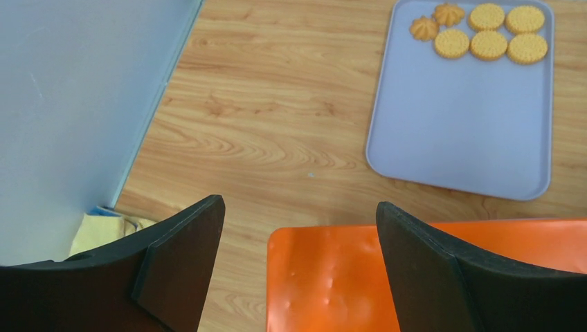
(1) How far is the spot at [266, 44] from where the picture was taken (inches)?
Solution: ~19.9 in.
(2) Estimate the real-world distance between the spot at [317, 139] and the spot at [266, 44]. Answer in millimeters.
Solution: ~199 mm.
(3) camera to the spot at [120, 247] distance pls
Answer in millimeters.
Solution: ~83 mm.
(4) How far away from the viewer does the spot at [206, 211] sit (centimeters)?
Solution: ~12.5 cm.
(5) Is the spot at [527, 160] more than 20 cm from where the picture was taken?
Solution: Yes.
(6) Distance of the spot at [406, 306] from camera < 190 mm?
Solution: Yes.
